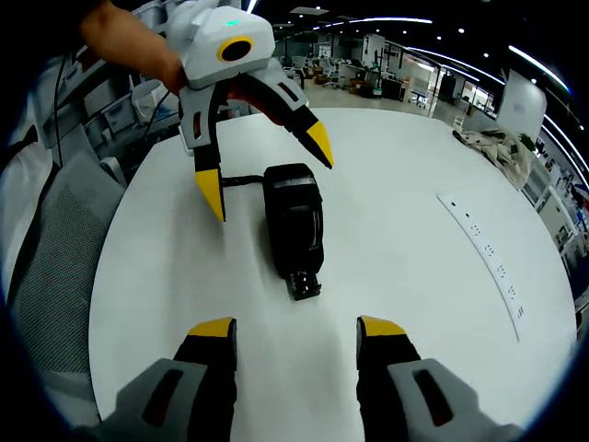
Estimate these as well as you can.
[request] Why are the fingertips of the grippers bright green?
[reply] The fingertips of the grippers are yellow, not green.
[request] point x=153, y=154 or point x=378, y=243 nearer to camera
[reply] point x=378, y=243
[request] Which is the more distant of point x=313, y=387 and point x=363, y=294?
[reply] point x=363, y=294
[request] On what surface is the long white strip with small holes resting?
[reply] A white tabletop.
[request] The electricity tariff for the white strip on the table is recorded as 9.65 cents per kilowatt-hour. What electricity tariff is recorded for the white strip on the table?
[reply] 9.65 cents per kilowatt-hour.
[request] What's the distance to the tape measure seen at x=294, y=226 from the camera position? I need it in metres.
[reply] about 0.144 m
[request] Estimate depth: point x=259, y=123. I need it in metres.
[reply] about 0.442 m
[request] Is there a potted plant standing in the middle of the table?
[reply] No, there is not.
